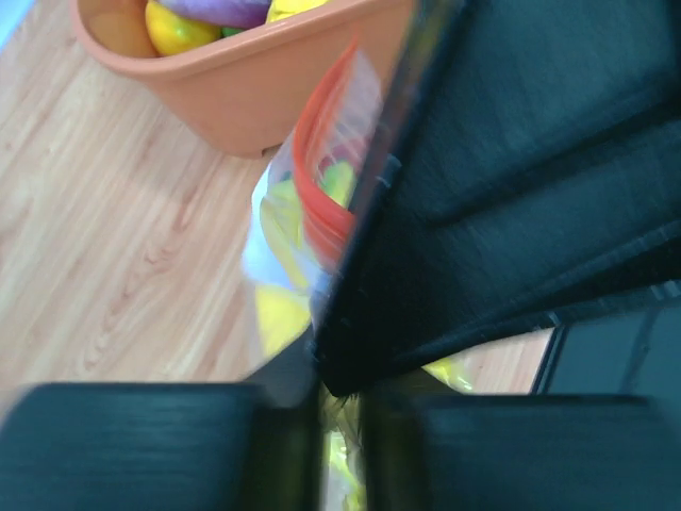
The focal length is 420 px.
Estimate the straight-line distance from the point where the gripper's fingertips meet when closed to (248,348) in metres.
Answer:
0.252

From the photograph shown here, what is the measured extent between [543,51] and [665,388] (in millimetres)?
374

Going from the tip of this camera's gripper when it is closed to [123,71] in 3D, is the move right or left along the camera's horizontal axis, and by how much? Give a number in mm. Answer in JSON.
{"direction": "left", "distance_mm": 142}

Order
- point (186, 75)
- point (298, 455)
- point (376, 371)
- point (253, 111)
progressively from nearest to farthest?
point (298, 455)
point (376, 371)
point (186, 75)
point (253, 111)

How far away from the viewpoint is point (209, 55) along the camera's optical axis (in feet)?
0.840

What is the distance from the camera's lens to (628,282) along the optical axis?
6.0 centimetres

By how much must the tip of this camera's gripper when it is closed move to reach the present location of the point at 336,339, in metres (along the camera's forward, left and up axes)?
(-0.077, 0.001, 0.007)

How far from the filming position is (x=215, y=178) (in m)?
0.425

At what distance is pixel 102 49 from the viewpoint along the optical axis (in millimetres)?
265

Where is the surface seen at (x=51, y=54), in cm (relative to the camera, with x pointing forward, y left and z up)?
(49.7, 35.8, 24.7)

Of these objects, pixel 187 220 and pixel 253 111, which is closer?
pixel 253 111

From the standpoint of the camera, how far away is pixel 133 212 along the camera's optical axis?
16.85 inches

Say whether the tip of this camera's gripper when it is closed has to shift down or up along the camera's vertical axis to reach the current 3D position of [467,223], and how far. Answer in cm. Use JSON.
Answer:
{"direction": "up", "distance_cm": 2.6}

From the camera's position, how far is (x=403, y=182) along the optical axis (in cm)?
5.8

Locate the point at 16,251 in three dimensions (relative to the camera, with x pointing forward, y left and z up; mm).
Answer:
(435, 351, 7)

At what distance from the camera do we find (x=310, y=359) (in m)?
0.093

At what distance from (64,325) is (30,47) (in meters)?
0.356

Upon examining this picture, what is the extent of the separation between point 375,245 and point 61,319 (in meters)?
0.456

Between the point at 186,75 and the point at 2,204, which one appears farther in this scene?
the point at 2,204

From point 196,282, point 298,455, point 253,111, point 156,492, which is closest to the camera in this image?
point 156,492

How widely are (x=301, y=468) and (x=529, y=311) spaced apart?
0.041m

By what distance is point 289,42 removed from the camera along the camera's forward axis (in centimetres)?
26.7

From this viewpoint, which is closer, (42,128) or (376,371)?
(376,371)

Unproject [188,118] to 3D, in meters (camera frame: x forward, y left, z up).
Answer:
(0.338, 0.130, 0.115)

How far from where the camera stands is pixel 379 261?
6.3 cm

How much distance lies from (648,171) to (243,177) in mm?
401
